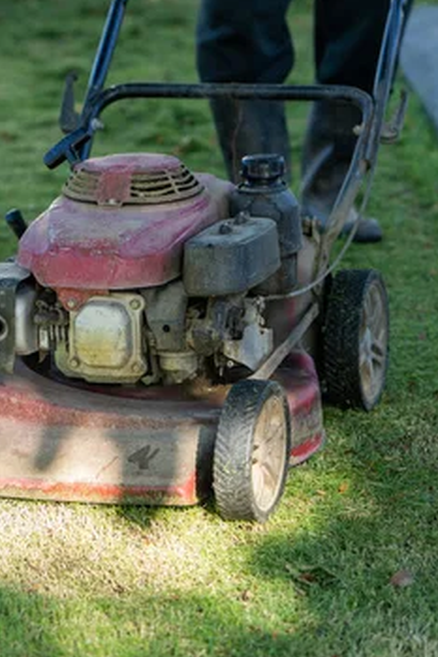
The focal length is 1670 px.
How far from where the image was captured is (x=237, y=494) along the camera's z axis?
273 centimetres

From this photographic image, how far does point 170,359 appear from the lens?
2.88 m

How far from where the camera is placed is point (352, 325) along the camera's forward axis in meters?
3.27

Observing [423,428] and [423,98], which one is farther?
[423,98]

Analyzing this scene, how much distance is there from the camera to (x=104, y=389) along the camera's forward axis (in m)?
2.97

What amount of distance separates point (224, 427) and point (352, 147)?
5.15 ft

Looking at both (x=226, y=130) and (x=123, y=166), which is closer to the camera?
(x=123, y=166)

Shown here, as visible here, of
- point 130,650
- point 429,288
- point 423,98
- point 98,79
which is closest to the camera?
point 130,650

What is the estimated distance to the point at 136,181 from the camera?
2883 mm

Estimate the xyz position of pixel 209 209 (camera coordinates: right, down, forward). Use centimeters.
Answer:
(-2, -21, 295)

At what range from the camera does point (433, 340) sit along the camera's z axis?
378 centimetres

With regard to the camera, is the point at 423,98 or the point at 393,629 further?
the point at 423,98

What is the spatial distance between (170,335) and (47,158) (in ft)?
1.99

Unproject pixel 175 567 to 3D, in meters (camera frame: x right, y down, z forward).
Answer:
(-0.07, 0.39, 2.69)

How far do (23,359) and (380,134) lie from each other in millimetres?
886

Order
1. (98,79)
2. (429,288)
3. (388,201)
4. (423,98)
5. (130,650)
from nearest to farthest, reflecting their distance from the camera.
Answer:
1. (130,650)
2. (98,79)
3. (429,288)
4. (388,201)
5. (423,98)

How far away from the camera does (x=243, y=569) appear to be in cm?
269

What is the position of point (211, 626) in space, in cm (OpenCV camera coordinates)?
(-1, 45, 250)

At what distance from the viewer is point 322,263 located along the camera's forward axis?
3.25m

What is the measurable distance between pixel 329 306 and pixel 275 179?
0.35 m

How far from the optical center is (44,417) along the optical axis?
290cm

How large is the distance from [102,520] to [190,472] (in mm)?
183

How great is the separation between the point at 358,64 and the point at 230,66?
0.34m
